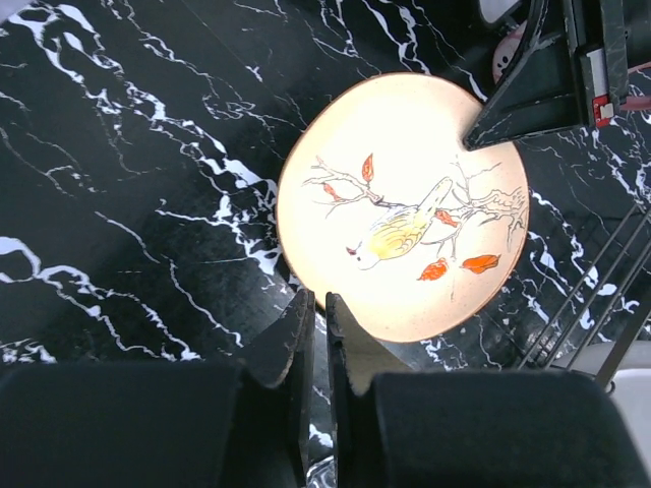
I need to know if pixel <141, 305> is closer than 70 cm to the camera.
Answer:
yes
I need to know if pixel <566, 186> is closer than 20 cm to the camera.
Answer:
no
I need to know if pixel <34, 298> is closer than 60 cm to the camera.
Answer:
yes
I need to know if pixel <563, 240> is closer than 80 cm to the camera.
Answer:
yes
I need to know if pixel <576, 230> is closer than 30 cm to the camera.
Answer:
no
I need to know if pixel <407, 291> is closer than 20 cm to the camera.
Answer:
no
